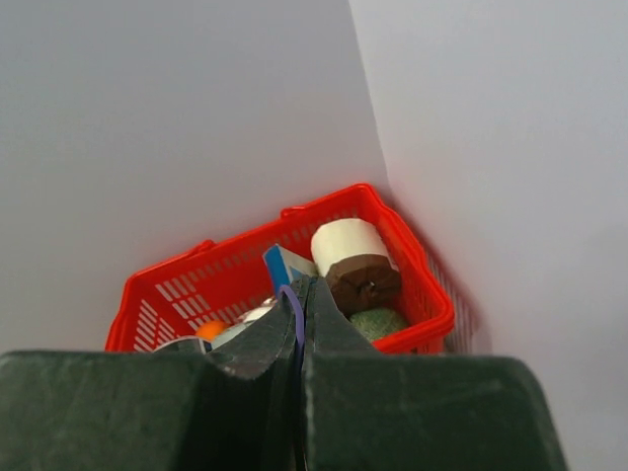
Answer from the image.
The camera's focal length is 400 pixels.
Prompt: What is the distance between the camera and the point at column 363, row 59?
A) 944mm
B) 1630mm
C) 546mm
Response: C)

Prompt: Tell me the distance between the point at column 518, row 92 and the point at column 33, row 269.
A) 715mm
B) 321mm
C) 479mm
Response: A)

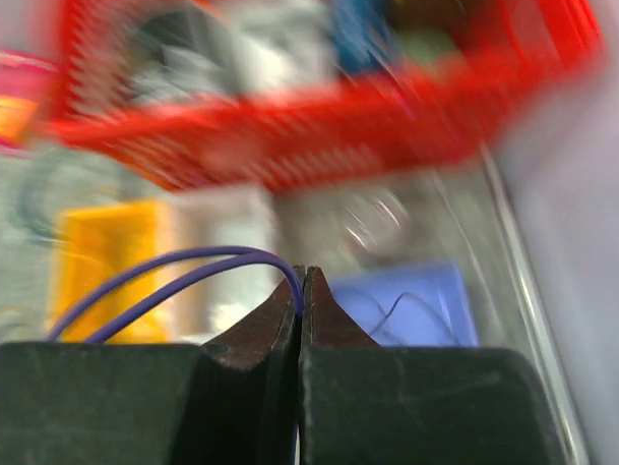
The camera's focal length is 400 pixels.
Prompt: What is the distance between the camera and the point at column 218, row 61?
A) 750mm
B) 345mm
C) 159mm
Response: B)

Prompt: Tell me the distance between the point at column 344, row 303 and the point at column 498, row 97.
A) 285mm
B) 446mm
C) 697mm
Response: A)

